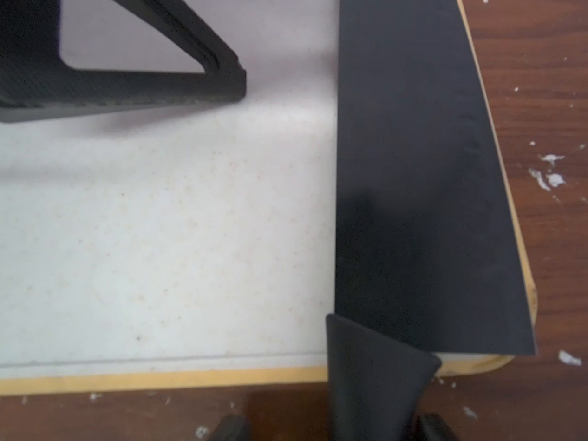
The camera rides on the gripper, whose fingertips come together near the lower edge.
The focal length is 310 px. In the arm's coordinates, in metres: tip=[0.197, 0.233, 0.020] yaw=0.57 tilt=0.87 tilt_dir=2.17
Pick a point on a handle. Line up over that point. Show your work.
Handle: pixel (368, 399)
Going straight down, the gripper lands at: (318, 420)
Error right in the picture ≈ 0.015 m
Error up in the picture ≈ 0.006 m
Picture right, in the arm's axes = (cos(yaw), sin(yaw)) = (cos(0.57), sin(0.57)) = (0.842, 0.540)
Picture up, in the arm's axes = (-sin(yaw), cos(yaw)) = (-0.540, 0.842)
Move = error right × picture right + error up × picture up = 0.015 × (0.842, 0.540) + 0.006 × (-0.540, 0.842) = (0.009, 0.013) m
Target = tip + move = (0.197, 0.233) + (0.009, 0.013) = (0.206, 0.246) m
Length of the move = √(0.009² + 0.013²) = 0.016 m
Lined up already (within 0.02 m)? 0.016 < 0.02, so yes
